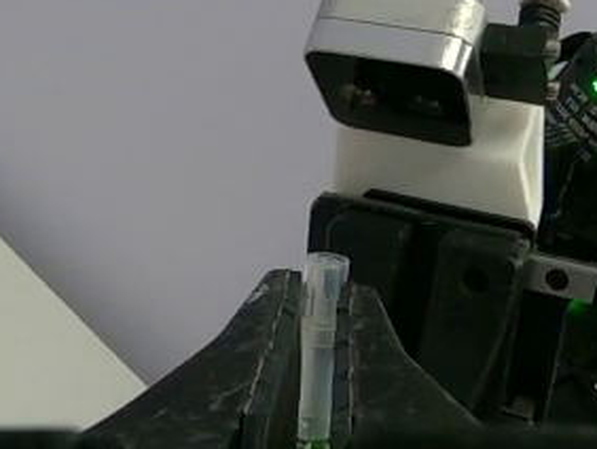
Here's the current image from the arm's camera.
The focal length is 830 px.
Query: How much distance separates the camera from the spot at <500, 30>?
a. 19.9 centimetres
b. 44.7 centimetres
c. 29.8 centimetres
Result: a
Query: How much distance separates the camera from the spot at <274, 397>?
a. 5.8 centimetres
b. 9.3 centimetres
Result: b
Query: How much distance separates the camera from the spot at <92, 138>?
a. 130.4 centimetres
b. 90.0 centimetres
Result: b
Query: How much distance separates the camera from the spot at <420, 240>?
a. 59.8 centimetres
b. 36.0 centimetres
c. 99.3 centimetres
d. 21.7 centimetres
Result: d
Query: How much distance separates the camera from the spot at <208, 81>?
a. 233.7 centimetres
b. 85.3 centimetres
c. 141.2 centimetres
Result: b
